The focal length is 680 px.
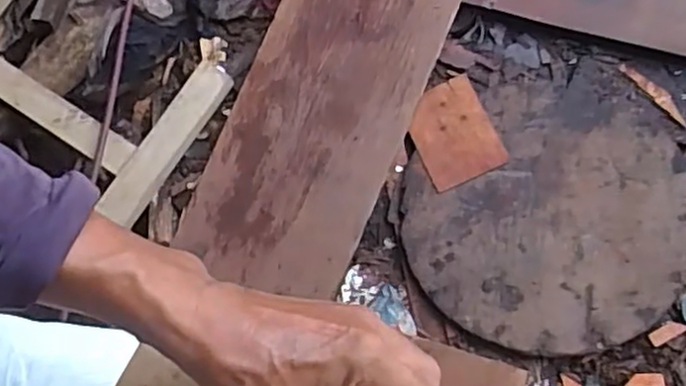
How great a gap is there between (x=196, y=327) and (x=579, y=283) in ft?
2.858

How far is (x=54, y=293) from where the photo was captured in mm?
317

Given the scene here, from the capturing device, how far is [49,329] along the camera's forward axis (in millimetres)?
572

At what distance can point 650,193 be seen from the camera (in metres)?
1.091

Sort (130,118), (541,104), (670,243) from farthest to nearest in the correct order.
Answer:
(130,118), (541,104), (670,243)

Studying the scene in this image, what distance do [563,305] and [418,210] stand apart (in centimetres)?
28.1

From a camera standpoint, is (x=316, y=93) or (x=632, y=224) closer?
(x=632, y=224)

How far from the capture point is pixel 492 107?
1193mm

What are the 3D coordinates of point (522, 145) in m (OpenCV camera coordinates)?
(0.309, -0.081, 1.162)

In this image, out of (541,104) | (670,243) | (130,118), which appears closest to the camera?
(670,243)

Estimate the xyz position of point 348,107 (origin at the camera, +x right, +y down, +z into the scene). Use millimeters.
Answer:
(11, -153, 1210)

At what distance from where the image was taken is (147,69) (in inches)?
50.05

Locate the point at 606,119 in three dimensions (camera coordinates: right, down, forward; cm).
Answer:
(45.1, -12.6, 115.3)

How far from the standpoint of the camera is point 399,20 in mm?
1217

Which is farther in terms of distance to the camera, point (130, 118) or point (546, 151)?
point (130, 118)

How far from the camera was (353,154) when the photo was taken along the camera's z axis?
1190 mm

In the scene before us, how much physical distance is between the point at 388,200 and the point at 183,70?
477 mm

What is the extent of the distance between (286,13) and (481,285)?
599mm

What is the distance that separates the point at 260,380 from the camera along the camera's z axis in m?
0.327

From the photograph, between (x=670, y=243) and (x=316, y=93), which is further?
(x=316, y=93)

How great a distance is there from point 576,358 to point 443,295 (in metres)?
0.226

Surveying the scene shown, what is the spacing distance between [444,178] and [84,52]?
71.8 cm

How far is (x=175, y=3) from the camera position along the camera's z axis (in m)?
1.281
